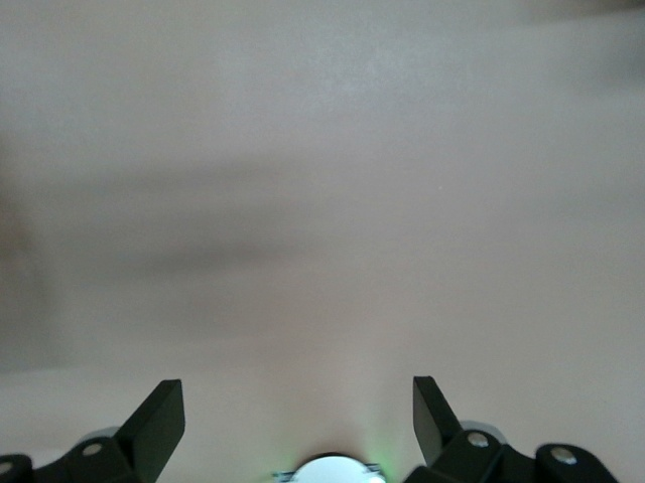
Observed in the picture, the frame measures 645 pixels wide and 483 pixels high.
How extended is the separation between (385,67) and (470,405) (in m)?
0.563

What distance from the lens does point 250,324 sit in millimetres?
596

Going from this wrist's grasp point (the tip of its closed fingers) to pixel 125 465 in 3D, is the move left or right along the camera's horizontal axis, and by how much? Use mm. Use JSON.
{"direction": "left", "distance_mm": 39}

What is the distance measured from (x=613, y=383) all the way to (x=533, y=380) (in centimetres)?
14.7

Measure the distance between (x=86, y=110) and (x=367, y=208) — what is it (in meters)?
0.383

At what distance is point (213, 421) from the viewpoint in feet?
2.137

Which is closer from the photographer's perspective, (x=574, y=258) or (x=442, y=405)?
(x=442, y=405)

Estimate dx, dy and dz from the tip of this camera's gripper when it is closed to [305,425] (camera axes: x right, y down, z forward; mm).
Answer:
(-22, 253, 501)

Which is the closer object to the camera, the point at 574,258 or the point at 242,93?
the point at 242,93

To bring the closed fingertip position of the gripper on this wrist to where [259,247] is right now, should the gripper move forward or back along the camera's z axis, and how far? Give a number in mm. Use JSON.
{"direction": "forward", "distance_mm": 393}

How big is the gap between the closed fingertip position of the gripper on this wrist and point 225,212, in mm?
408

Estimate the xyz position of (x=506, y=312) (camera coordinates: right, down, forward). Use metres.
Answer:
(0.288, 0.110, 0.615)

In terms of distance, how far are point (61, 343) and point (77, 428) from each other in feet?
0.538

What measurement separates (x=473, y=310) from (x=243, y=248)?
0.367 m

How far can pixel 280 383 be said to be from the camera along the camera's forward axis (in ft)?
2.081

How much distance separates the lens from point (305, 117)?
1.651 ft

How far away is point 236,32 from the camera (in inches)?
18.37

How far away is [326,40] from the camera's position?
0.475 metres

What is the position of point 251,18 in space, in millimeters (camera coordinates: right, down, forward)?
(-88, -269, 463)

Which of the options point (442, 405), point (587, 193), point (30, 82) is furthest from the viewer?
point (587, 193)

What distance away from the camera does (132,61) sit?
470mm

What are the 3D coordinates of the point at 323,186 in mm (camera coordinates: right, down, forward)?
(-3, -77, 534)

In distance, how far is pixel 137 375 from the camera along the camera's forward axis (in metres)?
0.614

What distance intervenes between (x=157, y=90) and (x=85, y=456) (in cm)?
47.8

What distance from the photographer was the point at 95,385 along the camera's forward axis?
0.616m

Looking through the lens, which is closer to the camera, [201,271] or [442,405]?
[442,405]

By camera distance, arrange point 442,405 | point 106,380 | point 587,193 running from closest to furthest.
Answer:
point 442,405
point 587,193
point 106,380
